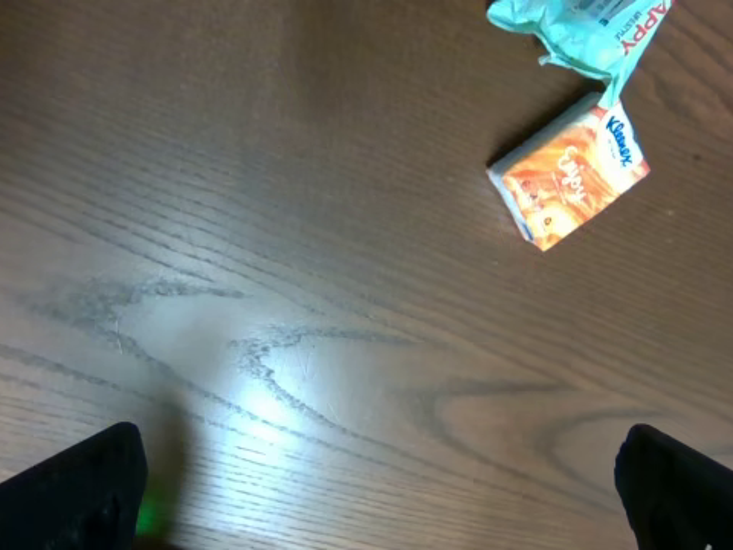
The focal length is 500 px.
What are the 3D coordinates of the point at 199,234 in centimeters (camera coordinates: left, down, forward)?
(9.0, -2.2, 26.9)

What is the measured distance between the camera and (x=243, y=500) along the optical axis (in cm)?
32.3

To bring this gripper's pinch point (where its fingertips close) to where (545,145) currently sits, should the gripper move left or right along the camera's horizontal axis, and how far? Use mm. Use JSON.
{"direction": "right", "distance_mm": 90}

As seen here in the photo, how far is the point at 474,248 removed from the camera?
0.292m

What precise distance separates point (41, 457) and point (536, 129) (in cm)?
34.5

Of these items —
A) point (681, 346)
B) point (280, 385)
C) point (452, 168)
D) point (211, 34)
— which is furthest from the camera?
point (681, 346)

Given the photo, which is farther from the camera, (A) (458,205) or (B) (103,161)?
(A) (458,205)

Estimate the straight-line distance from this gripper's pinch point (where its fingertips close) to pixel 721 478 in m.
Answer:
0.056

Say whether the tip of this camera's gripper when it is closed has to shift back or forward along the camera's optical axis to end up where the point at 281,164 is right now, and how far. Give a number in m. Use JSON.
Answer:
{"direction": "forward", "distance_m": 0.168}

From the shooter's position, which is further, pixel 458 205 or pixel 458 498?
pixel 458 498

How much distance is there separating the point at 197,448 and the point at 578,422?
254 millimetres

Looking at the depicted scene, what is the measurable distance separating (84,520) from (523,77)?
269 mm

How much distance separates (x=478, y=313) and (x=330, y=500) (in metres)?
0.160

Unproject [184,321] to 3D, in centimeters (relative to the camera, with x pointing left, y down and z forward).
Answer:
(10.3, 2.6, 28.2)

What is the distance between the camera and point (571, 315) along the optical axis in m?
0.314

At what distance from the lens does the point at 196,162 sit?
25.7cm

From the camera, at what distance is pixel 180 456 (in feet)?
1.008

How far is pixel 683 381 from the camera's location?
0.342 metres

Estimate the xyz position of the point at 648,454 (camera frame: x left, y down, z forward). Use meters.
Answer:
(-0.049, 0.031, 0.083)

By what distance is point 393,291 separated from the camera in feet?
0.961

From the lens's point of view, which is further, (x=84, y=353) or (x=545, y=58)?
(x=84, y=353)

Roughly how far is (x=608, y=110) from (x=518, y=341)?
0.145 m

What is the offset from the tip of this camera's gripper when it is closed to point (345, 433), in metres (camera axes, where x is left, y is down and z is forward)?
(0.015, 0.067, 0.223)

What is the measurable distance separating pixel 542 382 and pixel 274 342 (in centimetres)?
17.8

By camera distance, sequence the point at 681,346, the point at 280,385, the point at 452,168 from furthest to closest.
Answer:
the point at 681,346
the point at 280,385
the point at 452,168

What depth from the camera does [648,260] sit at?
0.309m

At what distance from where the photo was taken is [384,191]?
27.5 centimetres
